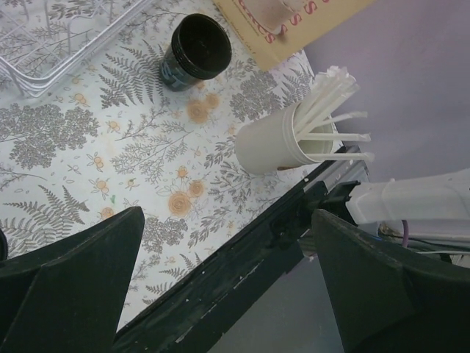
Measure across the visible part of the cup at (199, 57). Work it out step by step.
Actual size ≈ 8.8 cm
Edges: (170, 45), (224, 68)
Size in pixels = sqrt((224 - 170)^2 + (68 - 45)^2) = 59 px
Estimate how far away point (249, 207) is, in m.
0.572
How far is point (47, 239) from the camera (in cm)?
37.9
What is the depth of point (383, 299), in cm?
8.1
